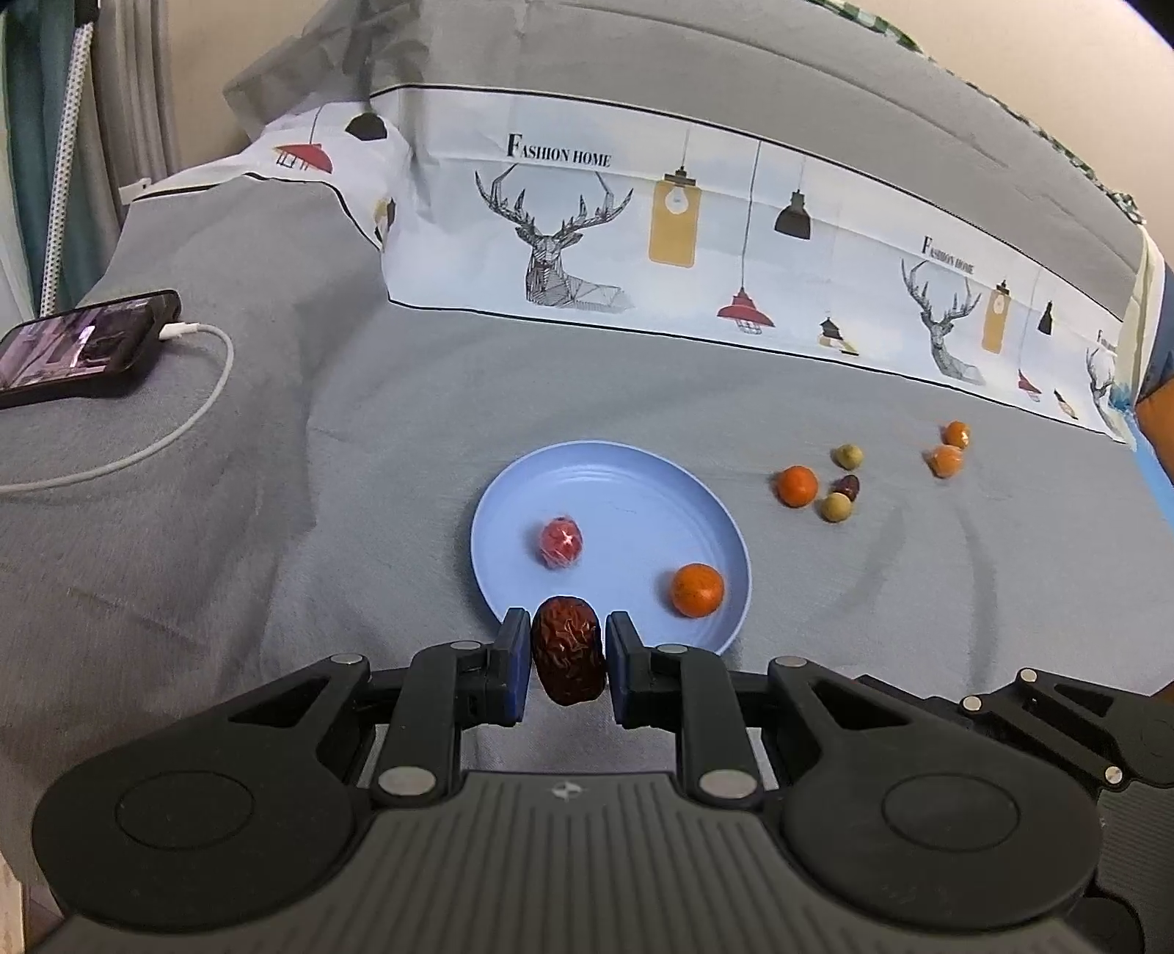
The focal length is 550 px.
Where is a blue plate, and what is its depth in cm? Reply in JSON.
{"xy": [723, 547], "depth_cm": 39.3}
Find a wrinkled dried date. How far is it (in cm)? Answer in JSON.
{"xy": [569, 649], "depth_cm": 13.0}
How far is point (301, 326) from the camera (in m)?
0.335
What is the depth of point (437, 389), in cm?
45.9
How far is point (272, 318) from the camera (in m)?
0.300
